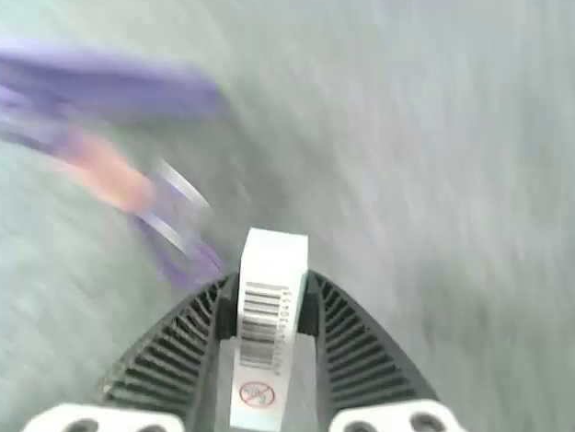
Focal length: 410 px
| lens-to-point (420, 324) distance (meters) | 0.237 |
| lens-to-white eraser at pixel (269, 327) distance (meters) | 0.119 |
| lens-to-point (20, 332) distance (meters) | 0.268 |
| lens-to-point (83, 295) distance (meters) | 0.272 |
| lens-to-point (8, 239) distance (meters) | 0.296 |
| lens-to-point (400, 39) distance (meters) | 0.308 |
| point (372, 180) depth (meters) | 0.273 |
